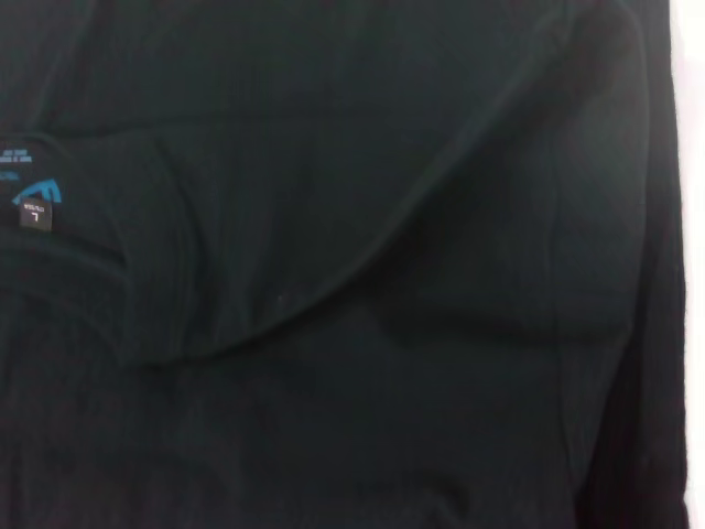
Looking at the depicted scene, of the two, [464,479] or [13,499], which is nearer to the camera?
[464,479]

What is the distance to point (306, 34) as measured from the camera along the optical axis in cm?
28.7

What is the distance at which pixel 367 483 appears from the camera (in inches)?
8.46

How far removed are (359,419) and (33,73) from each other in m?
0.251

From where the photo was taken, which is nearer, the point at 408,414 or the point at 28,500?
the point at 408,414

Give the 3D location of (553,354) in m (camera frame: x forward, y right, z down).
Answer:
(0.209, 0.060, 0.027)

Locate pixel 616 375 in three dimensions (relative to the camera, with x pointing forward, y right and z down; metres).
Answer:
(0.202, 0.077, 0.033)

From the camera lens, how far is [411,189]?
24.3cm

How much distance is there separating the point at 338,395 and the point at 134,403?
0.083 m

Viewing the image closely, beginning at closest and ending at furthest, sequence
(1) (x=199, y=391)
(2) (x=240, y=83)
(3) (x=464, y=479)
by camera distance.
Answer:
(3) (x=464, y=479) < (1) (x=199, y=391) < (2) (x=240, y=83)

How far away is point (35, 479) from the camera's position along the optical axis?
0.850 ft

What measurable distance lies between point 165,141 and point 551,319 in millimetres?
183

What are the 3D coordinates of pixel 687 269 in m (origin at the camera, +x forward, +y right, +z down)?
(0.205, 0.100, 0.001)

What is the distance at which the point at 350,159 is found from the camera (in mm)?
260

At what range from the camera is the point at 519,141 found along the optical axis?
0.768 feet

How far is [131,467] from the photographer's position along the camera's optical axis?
24.6cm

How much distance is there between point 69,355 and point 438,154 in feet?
0.551

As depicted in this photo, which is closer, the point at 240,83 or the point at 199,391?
the point at 199,391

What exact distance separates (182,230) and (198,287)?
0.027m

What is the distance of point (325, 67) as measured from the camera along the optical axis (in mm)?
277

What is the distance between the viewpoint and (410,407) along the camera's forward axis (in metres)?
0.218

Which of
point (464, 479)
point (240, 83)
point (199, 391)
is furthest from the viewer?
point (240, 83)

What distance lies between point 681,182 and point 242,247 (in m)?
0.156
